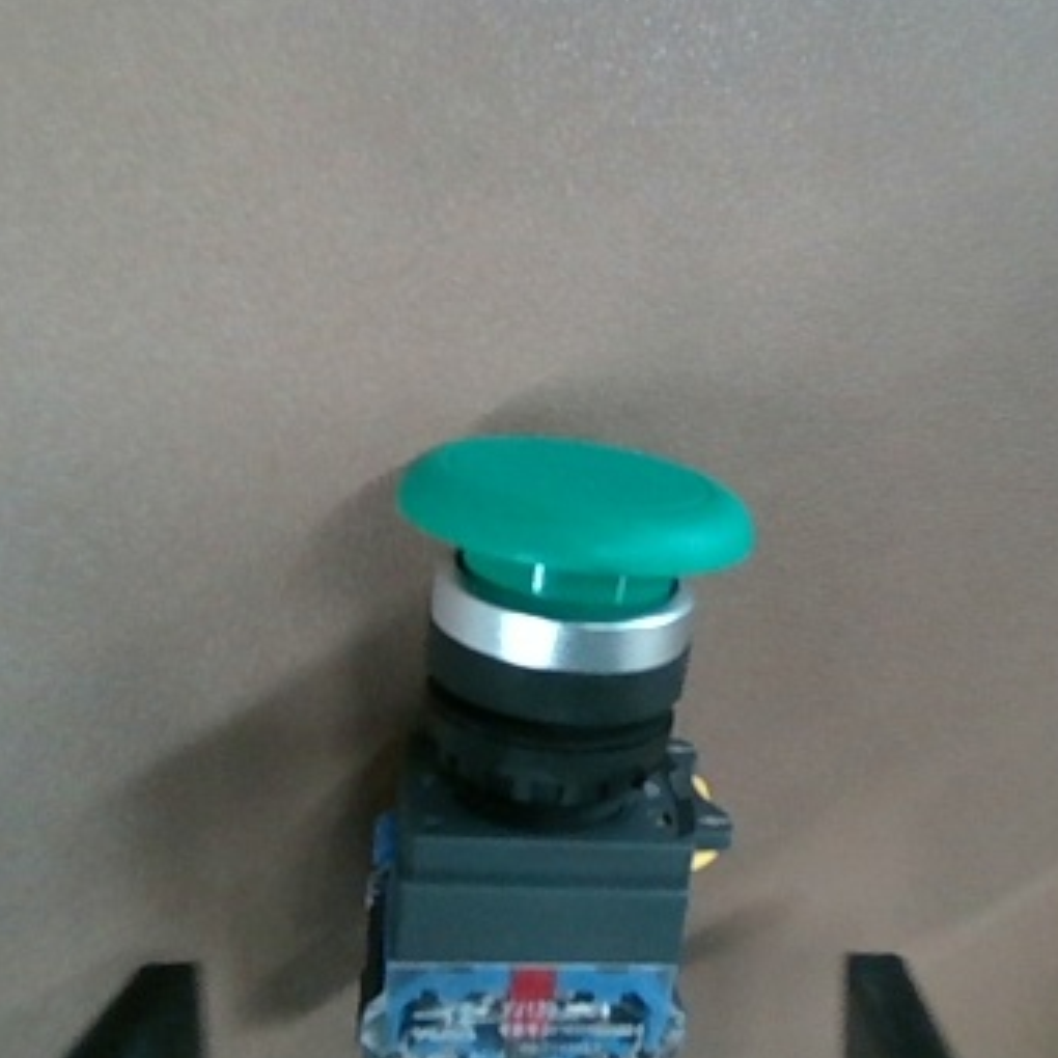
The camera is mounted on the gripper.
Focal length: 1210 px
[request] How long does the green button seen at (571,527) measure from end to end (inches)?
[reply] Roughly 1.5 inches
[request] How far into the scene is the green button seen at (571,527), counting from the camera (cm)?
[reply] Roughly 12.3 centimetres
